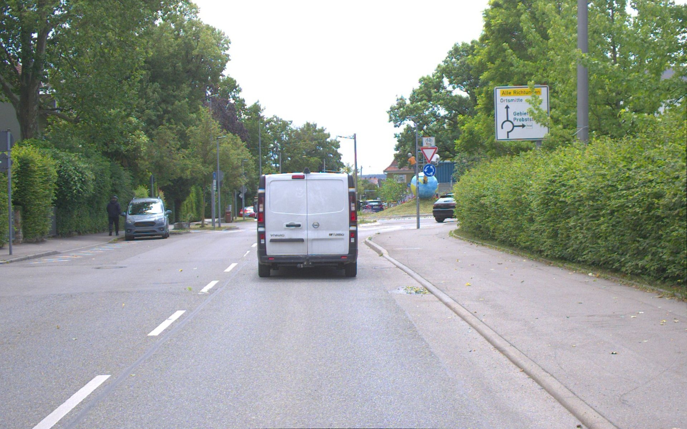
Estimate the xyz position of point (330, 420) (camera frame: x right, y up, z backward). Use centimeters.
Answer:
(-7, -141, -823)

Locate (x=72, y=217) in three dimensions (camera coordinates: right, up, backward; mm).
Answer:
(-10602, -284, -48424)

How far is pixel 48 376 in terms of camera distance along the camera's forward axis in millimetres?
10192

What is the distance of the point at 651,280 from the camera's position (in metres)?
18.1

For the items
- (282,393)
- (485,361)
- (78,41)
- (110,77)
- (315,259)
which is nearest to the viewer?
(282,393)

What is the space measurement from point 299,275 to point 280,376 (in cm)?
1198

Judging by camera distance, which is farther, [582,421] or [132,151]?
[132,151]

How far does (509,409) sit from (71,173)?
41.0 metres

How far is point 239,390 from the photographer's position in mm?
9446

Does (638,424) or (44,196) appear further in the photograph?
(44,196)

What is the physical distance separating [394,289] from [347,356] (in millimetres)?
7752

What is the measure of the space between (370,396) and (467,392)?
0.78m

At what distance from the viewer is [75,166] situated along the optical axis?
48.0 meters

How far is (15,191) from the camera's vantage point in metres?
37.2

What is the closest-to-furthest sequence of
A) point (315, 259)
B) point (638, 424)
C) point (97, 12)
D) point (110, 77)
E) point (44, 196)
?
point (638, 424)
point (315, 259)
point (44, 196)
point (97, 12)
point (110, 77)

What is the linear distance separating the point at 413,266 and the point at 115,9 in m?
33.1

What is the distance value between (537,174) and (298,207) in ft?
25.9

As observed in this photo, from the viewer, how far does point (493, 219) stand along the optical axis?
117 ft

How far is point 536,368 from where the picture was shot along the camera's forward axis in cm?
1048

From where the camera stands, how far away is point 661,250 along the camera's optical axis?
1842 cm

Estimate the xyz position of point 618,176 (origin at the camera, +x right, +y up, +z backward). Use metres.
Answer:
(4.58, 0.56, -20.23)

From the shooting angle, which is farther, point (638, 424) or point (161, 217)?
point (161, 217)

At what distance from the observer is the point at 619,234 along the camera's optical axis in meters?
20.7
